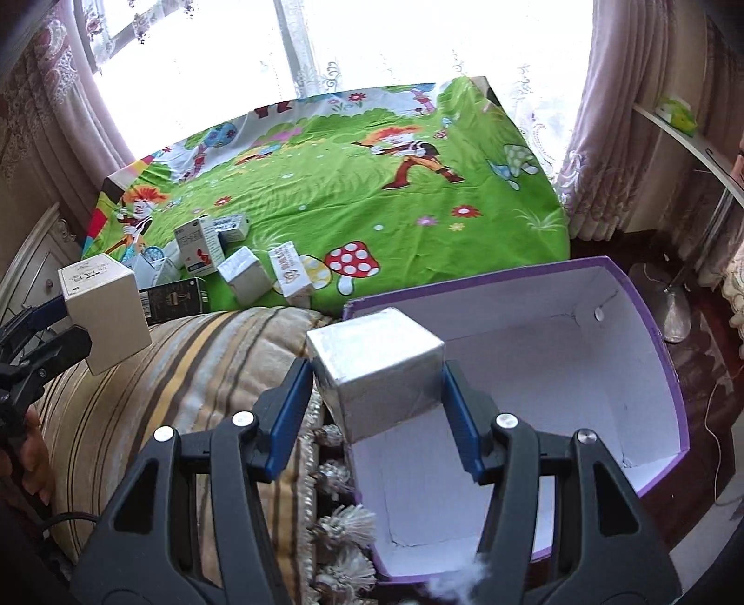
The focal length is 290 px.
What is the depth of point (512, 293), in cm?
26.3
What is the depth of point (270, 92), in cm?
66.7
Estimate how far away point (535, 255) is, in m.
0.272
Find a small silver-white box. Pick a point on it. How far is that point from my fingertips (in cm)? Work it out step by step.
Where the fingertips would meet: at (378, 368), depth ≈ 12.9 cm
Small silver-white box: at (377, 368), depth ≈ 9.4 cm
Forward = object depth − fingertip depth = 9.4 − 12.9 = -3.5 cm
Right of the fingertips ≈ -0.1 cm
Down from the fingertips ≈ -1.0 cm
Total distance = √(forward² + right² + down²) = √((-3.5)² + (-0.1)² + (-1.0)²) = 3.6 cm
